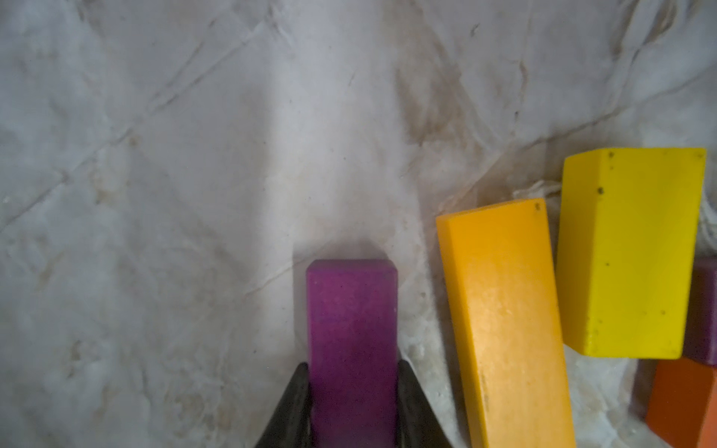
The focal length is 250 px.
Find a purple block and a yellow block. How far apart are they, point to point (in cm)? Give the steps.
Purple block: at (352, 288), depth ≈ 8.0 cm
Yellow block: at (631, 192), depth ≈ 7.5 cm
Gap in the image plane ≈ 8.8 cm
Depth gap = 8.0 - 7.5 = 0.5 cm
Straight-line distance = sqrt(gap in the image plane^2 + depth gap^2) = sqrt(8.8^2 + 0.5^2) = 8.8 cm
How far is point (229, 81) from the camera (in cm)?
9.0
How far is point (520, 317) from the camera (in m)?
0.08
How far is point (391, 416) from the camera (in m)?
0.08
